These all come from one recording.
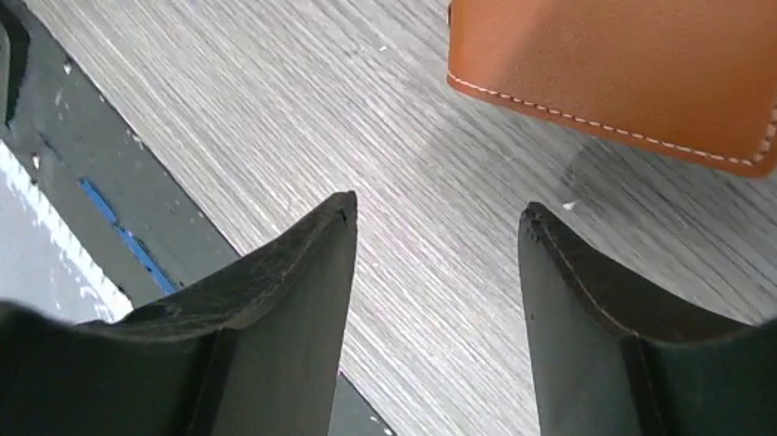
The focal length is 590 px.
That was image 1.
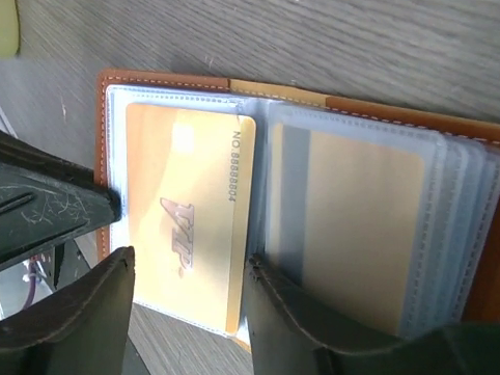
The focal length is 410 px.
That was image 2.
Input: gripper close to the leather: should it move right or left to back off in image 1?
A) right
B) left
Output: B) left
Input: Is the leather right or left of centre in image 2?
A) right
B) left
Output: A) right
